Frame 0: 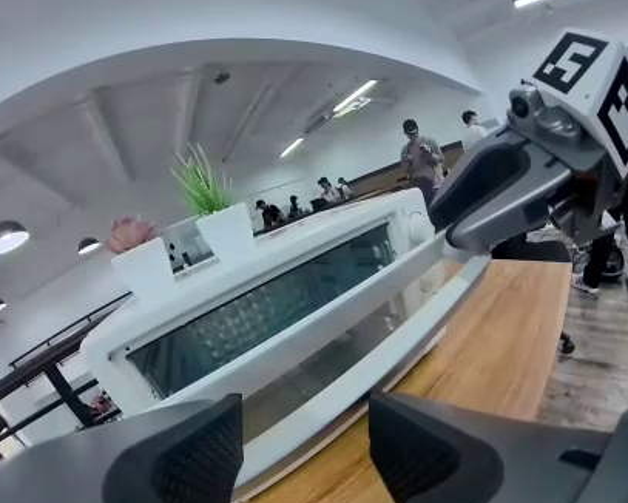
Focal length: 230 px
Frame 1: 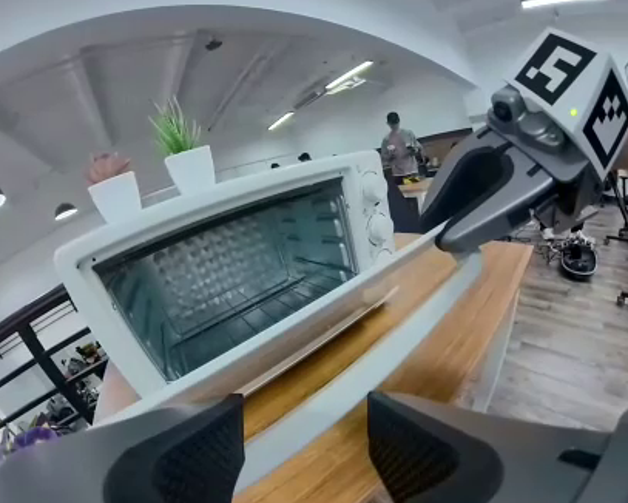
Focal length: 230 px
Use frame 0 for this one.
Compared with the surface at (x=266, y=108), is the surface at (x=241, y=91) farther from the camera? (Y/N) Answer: N
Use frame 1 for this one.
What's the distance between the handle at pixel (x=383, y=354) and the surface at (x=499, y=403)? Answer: About 121cm, straight-line.
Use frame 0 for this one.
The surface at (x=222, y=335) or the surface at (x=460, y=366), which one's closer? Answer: That's the surface at (x=460, y=366).
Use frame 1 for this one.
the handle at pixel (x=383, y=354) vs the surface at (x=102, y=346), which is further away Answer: The surface at (x=102, y=346), I'd say.
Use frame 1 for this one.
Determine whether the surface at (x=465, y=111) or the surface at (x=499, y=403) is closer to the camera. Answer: Should be the surface at (x=499, y=403).
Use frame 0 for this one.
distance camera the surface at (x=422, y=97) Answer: Looks like 422cm.
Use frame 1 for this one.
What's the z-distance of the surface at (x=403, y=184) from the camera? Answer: I'd say 240cm.
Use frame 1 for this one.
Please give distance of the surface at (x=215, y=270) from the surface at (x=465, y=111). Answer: It's about 532cm.
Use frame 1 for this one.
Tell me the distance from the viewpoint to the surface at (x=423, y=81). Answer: Its depth is about 399cm.
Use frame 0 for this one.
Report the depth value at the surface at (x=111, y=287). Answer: 422cm, roughly.
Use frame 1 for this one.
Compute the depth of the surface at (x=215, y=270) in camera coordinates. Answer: Roughly 46cm from the viewpoint.
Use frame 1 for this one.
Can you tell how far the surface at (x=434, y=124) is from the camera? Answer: About 420cm.
